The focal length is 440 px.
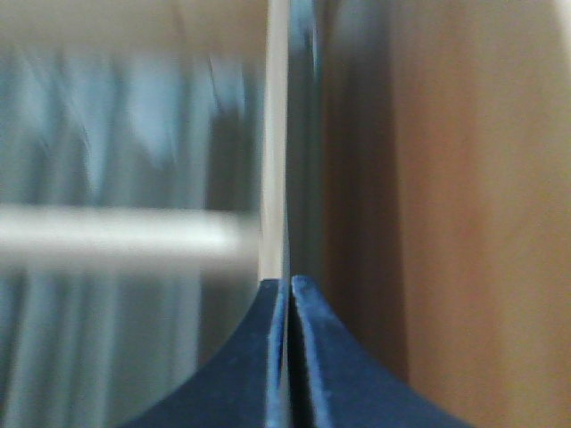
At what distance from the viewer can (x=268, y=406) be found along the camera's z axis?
64 millimetres

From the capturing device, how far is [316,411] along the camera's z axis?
2.55 inches

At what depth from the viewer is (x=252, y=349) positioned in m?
0.083

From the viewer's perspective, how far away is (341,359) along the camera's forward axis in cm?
7.9

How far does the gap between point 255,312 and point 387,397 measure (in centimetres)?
3.9

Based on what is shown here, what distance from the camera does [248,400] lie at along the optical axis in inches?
2.61

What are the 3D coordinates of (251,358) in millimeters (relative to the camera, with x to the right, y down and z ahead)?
(-6, 29, 80)

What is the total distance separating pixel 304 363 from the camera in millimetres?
81

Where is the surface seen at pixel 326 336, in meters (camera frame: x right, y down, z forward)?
(0.008, 0.027, 0.088)

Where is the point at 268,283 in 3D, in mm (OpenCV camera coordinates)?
(-4, 22, 116)

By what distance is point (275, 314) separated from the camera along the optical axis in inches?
3.86

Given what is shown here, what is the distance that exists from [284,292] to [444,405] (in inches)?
13.86

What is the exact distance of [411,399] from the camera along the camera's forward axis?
2.63 inches

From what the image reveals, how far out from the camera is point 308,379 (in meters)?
0.075
